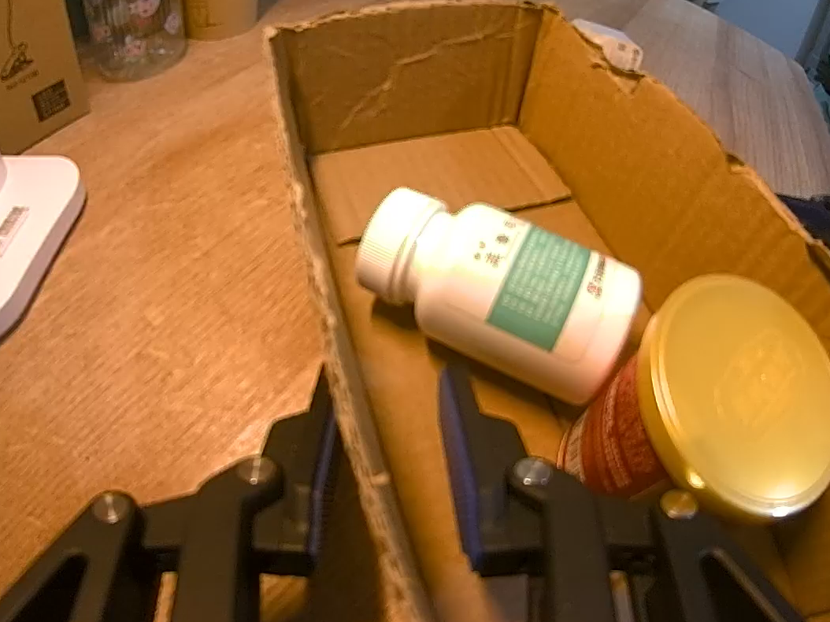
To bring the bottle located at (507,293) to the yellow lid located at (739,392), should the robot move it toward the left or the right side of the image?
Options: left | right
right
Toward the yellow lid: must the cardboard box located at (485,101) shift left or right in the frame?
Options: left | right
right
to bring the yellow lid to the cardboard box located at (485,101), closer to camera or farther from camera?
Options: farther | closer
farther
